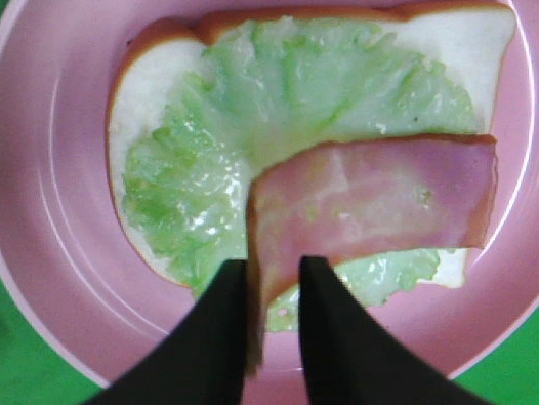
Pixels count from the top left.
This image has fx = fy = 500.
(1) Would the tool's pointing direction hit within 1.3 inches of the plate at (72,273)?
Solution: no
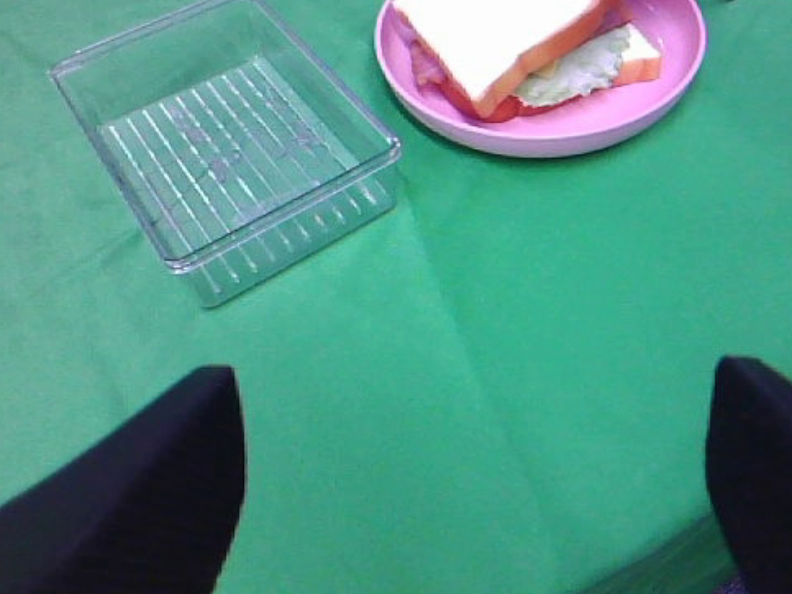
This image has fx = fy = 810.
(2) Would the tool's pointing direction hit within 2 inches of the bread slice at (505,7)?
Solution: yes
